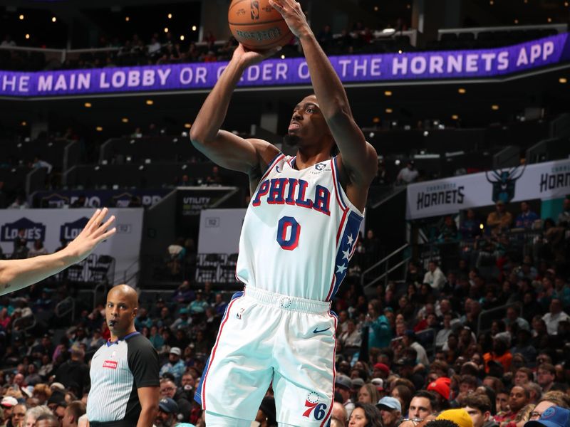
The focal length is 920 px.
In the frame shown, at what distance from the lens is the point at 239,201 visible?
27.0m

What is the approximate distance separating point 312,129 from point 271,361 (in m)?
1.30

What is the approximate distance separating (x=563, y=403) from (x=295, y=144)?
159 inches

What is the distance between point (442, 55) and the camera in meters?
30.2

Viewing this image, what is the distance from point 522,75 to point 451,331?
15.6 meters

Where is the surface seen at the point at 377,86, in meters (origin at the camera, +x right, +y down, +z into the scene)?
(3.09, -4.26, 30.95)

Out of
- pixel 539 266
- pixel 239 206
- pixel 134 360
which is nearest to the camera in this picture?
pixel 134 360

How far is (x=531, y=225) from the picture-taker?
20516mm

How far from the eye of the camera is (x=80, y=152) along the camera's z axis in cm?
3416

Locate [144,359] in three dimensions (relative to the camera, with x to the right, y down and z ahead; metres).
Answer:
(-0.97, 1.01, 6.43)

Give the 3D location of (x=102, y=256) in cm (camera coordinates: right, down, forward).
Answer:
(-531, 125, 2681)

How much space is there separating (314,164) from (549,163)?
60.4 ft

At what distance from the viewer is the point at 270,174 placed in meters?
5.11

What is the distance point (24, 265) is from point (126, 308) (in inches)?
93.6

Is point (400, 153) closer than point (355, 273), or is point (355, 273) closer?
point (355, 273)

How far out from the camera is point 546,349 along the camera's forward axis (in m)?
13.1

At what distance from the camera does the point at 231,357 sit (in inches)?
187

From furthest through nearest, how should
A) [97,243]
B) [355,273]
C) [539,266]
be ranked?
[355,273] → [539,266] → [97,243]

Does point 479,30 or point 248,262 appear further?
point 479,30

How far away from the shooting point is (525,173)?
22828 millimetres

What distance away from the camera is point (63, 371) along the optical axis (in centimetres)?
1448

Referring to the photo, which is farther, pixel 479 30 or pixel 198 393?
pixel 479 30

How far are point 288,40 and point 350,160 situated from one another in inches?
36.9
